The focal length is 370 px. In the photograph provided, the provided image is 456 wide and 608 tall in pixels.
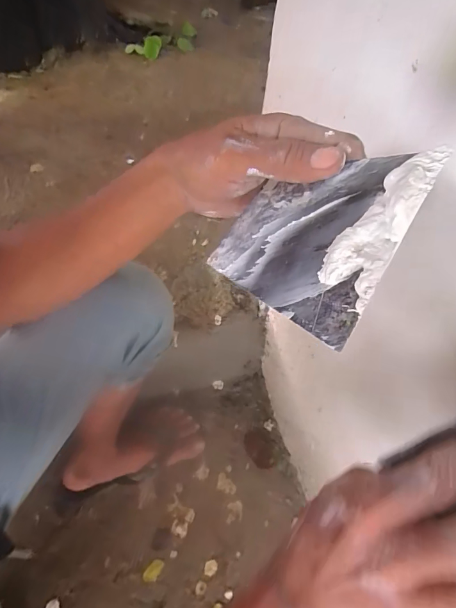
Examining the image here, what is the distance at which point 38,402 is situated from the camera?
1.327 feet

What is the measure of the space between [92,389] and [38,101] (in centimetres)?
80.1

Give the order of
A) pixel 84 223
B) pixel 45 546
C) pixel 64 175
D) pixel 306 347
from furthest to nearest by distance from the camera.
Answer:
pixel 64 175
pixel 45 546
pixel 306 347
pixel 84 223

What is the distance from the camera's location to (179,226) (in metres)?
0.684

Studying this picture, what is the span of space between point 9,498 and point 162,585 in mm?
326

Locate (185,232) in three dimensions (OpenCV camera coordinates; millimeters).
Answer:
(-79, -138, 678)

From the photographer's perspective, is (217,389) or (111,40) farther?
(111,40)

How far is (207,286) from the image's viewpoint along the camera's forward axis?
59.1cm

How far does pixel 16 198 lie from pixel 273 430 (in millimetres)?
640

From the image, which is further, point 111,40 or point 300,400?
point 111,40

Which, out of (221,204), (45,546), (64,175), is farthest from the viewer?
(64,175)

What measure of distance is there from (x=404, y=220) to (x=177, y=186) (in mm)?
153

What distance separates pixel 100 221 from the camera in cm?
28.2

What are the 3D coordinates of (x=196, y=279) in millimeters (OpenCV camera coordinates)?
(-50, -45, 596)

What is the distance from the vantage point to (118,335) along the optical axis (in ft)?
1.216

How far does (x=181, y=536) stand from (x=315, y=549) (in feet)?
1.653

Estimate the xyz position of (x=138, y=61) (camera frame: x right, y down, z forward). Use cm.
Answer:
(-25.2, -68.3, 95.0)

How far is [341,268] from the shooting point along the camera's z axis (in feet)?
0.482

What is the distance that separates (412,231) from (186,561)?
0.625 m

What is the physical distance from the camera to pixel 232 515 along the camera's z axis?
67.8 centimetres

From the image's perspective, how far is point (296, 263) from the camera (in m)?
0.168

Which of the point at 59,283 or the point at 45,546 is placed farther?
the point at 45,546

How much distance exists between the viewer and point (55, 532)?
64.6cm
